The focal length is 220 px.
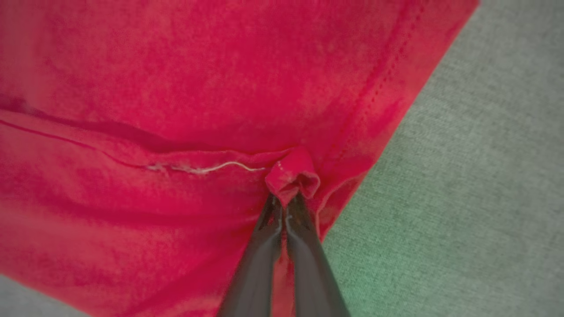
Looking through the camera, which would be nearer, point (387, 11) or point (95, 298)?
point (387, 11)

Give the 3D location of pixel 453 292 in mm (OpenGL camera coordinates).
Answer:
(75, -59, -91)

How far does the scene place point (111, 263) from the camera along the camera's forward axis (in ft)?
0.32

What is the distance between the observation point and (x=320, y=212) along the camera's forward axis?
8.5cm

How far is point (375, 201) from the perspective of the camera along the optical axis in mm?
85

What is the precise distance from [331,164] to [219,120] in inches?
1.81

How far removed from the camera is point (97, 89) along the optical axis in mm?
83

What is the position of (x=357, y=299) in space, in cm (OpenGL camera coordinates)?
(3.3, -6.1, -9.2)

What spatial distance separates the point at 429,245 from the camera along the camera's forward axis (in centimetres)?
8.7

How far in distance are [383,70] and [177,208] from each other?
0.10m

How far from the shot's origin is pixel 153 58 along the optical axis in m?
0.08

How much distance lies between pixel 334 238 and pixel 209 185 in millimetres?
55

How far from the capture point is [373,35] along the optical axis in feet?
0.24

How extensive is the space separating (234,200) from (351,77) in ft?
0.21

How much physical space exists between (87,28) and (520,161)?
17.6 cm

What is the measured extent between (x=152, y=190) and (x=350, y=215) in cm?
8.1

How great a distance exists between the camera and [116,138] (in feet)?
0.28

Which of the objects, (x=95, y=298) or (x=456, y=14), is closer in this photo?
(x=456, y=14)

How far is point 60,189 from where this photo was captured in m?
0.09

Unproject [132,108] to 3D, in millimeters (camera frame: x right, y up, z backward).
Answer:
(-58, 19, -84)
